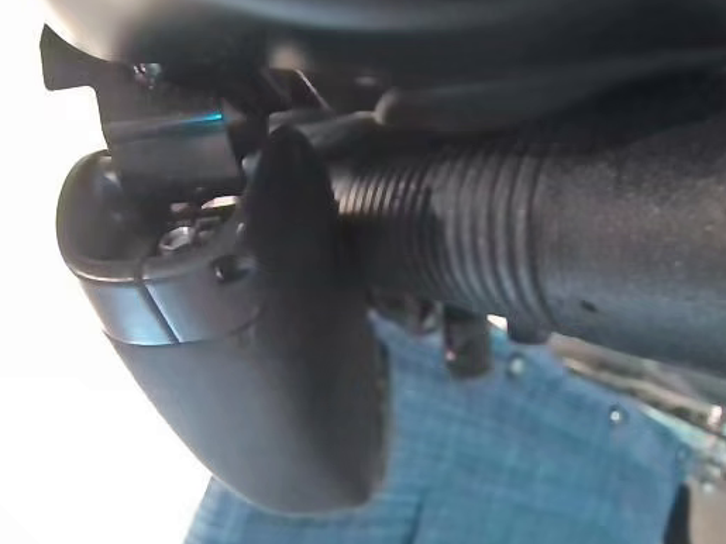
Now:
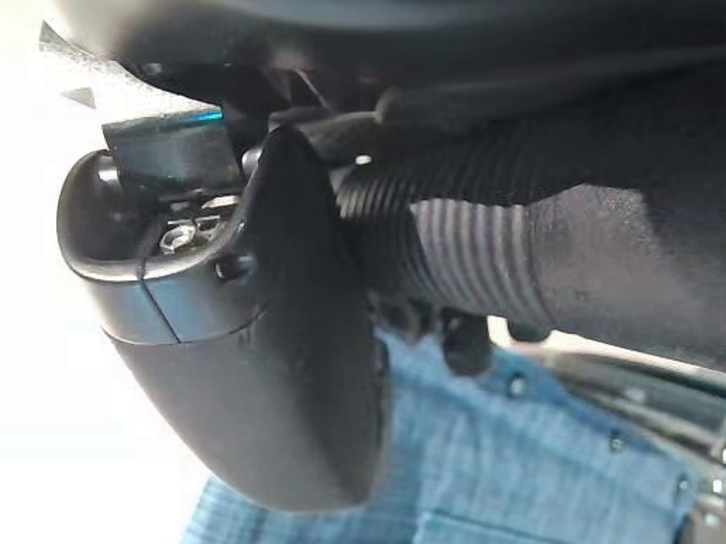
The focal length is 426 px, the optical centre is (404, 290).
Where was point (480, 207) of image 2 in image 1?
moved
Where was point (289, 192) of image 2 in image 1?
on the gripper
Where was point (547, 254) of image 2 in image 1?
moved
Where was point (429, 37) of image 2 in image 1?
on the gripper
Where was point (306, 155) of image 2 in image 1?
on the gripper
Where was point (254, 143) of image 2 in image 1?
on the gripper
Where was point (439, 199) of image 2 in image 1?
moved
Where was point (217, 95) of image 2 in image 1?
on the gripper
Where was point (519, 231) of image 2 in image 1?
moved
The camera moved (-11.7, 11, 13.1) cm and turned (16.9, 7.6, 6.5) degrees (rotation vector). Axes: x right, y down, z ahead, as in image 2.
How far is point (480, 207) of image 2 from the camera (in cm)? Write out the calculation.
In image 1: it moved, so can't triangulate
Depth by eye ≈ 6.9 cm
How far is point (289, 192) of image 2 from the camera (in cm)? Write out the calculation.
In image 1: it moves with the camera, so can't triangulate
Depth by eye ≈ 6.5 cm
